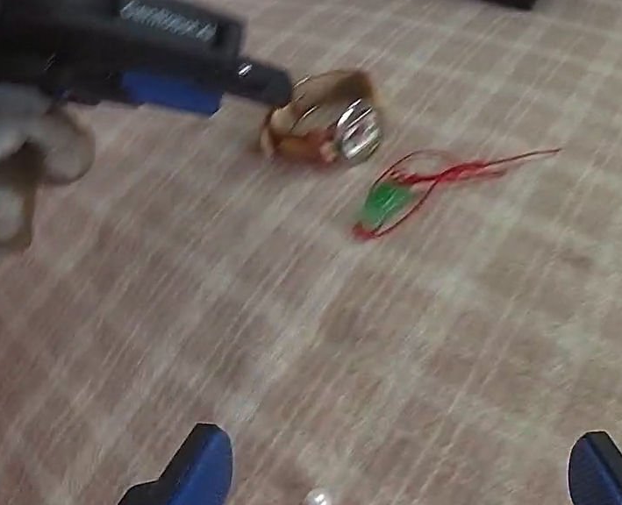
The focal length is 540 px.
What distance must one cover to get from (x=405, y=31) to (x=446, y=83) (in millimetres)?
62

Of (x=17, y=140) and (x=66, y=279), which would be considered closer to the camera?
(x=17, y=140)

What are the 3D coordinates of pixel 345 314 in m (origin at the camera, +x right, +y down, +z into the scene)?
(0.013, 0.023, 0.200)

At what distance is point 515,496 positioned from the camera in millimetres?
143

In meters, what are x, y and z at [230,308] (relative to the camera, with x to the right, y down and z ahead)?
(-0.033, 0.022, 0.218)

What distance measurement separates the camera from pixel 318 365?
7.51 inches

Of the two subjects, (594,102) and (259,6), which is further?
(259,6)

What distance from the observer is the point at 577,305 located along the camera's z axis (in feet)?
0.572

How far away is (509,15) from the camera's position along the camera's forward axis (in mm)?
296

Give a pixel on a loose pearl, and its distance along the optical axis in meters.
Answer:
(317,502), 0.160 meters

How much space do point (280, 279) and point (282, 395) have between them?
0.166ft

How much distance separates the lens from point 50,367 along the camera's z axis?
0.230m

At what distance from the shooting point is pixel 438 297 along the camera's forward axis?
19.3cm

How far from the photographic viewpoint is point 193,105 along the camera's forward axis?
26.7 centimetres

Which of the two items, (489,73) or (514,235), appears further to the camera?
(489,73)

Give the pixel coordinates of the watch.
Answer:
(324, 115)

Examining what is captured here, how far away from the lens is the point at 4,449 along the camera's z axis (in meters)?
0.211

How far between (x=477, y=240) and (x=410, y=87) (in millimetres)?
108

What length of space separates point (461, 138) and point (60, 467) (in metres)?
0.229
